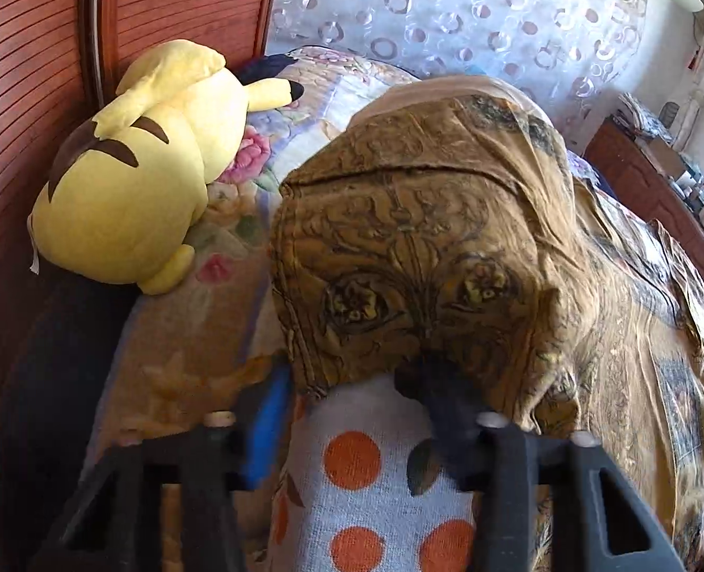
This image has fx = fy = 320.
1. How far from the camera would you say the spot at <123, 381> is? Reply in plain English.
It's roughly 27.5 cm from the lens.
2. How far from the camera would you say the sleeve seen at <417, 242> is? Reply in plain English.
It's roughly 9.8 cm from the lens.
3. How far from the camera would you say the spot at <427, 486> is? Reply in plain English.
It's roughly 9.5 cm from the lens.
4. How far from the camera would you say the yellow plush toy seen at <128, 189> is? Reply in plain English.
It's roughly 26.3 cm from the lens.
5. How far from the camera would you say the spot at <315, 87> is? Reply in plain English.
It's roughly 68.5 cm from the lens.
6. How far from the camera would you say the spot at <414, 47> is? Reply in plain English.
It's roughly 149.7 cm from the lens.
